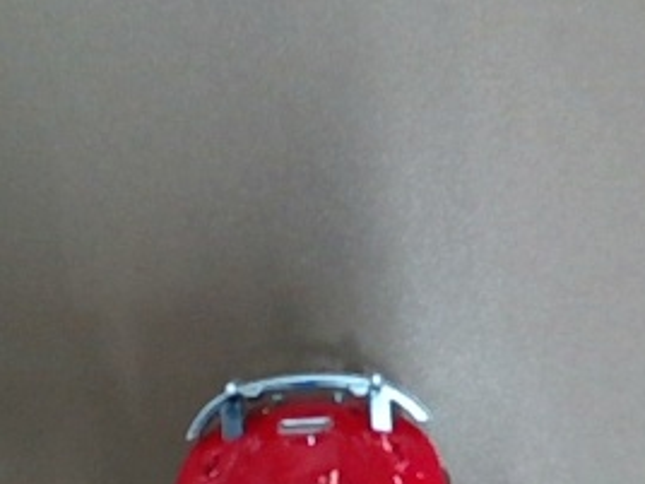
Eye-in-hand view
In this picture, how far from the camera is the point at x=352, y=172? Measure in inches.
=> The camera is separated from the point at x=352, y=172 by 6.6 inches.
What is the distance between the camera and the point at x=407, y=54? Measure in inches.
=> From the lens, the point at x=407, y=54 is about 6.7 inches away.
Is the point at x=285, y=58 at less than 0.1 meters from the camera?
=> no
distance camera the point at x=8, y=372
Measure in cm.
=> The point at x=8, y=372 appears at a camera distance of 16.0 centimeters.
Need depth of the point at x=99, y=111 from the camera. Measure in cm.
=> The point at x=99, y=111 has a depth from the camera of 16.5 centimeters.
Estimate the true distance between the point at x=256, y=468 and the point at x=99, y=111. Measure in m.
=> distance from the point at x=256, y=468 to the point at x=99, y=111 is roughly 0.067 meters
